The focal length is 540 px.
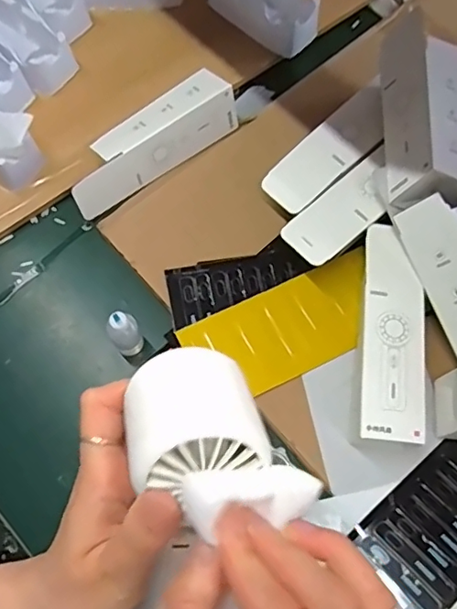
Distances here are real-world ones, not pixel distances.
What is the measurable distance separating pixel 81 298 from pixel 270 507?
52.2 cm

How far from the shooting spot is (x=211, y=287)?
651 mm

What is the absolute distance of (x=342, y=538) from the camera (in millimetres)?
200

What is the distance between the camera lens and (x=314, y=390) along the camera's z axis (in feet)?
2.015

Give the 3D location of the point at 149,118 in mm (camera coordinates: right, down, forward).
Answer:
(-99, -229, 694)

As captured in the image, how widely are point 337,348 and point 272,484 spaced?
1.438 feet

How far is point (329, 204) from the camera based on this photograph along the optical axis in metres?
0.635

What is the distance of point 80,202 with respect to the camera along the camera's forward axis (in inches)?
26.21

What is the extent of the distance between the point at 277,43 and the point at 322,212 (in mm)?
312

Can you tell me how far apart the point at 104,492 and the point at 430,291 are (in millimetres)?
468

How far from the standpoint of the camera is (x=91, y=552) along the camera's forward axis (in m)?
0.214

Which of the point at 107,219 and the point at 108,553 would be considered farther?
the point at 107,219

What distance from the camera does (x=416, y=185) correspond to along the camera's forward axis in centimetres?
58.2

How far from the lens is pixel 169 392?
8.48 inches

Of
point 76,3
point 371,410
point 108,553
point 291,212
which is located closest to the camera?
point 108,553

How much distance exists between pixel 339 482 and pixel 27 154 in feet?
1.767

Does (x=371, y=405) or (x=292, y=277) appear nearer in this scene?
(x=371, y=405)

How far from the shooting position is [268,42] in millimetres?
803

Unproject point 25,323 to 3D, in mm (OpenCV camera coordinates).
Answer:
(-257, 25, 675)

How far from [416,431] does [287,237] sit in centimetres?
24.6

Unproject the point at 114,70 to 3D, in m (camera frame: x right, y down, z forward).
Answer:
(-0.164, -0.331, 0.803)

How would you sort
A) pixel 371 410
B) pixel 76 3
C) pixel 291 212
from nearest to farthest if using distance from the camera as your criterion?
pixel 371 410
pixel 291 212
pixel 76 3

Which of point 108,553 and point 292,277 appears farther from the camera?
point 292,277
